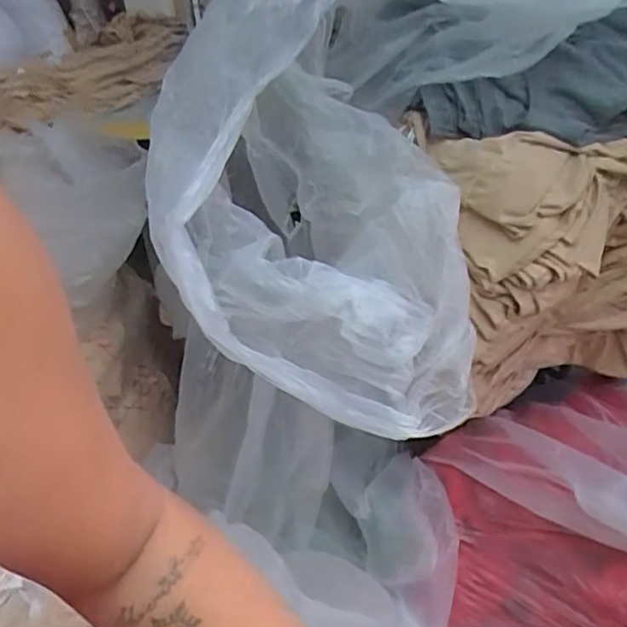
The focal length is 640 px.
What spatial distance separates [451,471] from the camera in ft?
3.527

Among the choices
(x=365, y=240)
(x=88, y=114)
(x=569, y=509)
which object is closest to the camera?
(x=365, y=240)

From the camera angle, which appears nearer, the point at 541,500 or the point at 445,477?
the point at 541,500

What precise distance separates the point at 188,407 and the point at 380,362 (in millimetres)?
454

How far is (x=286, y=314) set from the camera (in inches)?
27.56

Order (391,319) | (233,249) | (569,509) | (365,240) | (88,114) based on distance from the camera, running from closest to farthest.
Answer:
1. (391,319)
2. (233,249)
3. (365,240)
4. (569,509)
5. (88,114)

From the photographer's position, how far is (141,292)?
135.7 centimetres

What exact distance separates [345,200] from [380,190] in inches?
2.03

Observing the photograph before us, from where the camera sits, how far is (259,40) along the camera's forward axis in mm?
749

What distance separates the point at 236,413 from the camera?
3.173 feet

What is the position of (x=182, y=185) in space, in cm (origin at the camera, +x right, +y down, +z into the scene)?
(-13.2, -12.9, 63.9)

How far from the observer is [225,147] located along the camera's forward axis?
2.178ft

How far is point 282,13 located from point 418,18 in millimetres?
317

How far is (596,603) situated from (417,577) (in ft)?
0.836

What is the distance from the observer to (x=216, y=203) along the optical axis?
80.4cm

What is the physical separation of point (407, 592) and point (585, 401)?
0.476 metres

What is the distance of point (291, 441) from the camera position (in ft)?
2.903

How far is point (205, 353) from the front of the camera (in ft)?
3.168

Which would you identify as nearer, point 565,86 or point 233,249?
point 233,249

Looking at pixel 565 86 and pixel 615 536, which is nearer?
pixel 615 536

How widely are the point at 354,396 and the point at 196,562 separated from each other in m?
0.329

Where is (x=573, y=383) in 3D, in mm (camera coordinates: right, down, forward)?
(509, 138, 1258)

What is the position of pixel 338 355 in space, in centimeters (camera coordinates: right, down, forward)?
(2.8, 4.7, 70.5)
